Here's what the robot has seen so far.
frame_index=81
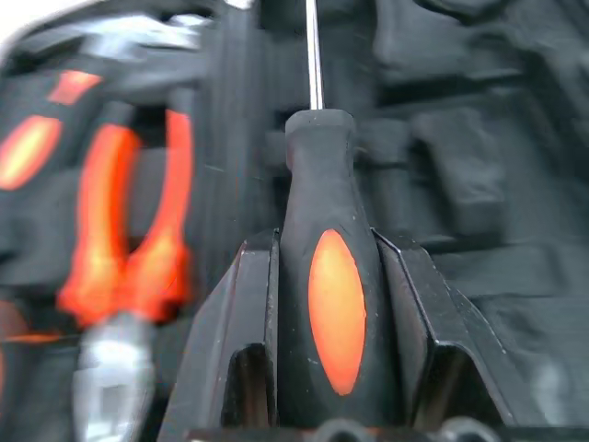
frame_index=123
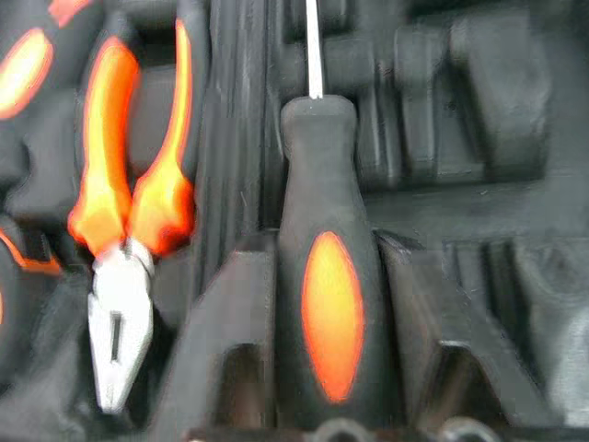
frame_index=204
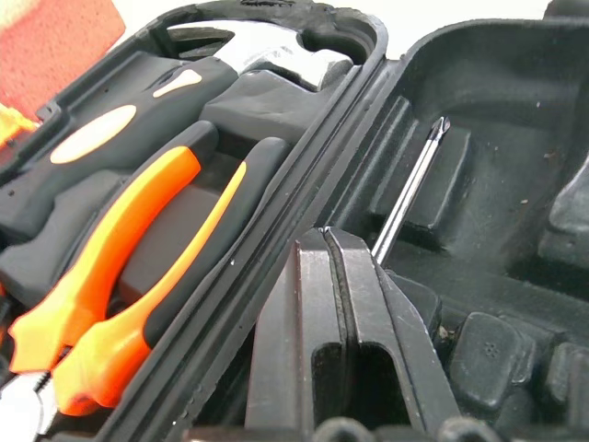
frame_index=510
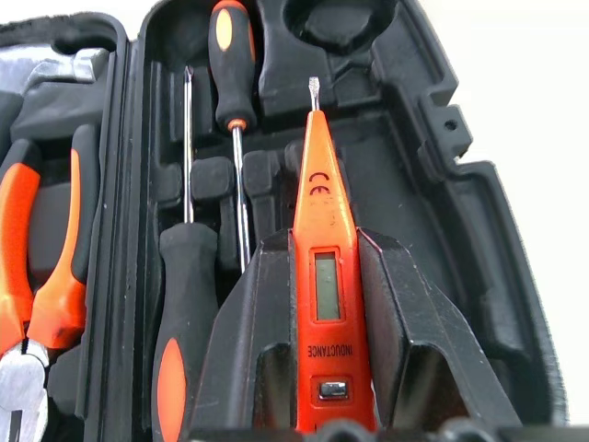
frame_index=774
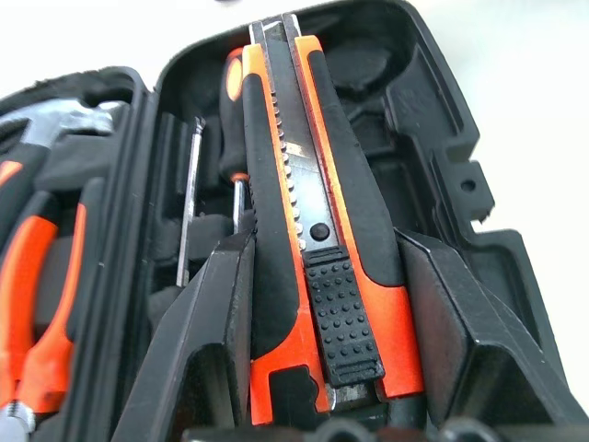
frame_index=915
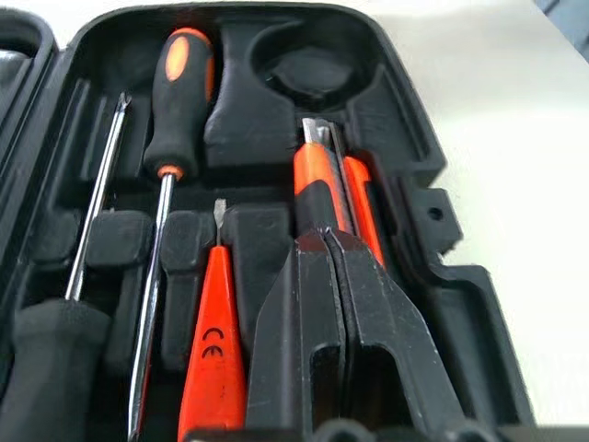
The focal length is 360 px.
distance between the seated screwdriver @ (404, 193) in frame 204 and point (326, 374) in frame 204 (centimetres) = 7.0
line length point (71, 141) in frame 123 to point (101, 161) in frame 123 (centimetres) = 2.0
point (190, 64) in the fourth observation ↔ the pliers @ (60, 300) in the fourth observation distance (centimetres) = 13.2
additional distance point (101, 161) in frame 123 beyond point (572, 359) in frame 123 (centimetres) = 4.3
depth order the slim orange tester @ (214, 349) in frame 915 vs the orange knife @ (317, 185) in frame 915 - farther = orange knife
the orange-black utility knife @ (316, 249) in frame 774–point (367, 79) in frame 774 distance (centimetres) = 11.0
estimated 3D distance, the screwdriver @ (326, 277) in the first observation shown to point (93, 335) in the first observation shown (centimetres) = 9.4
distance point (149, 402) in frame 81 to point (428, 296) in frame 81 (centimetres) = 9.3
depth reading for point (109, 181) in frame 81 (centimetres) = 14.7
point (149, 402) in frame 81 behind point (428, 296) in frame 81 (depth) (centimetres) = 4.6
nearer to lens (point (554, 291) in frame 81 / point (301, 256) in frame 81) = point (301, 256) in frame 81
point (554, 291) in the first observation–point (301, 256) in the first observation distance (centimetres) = 9.2
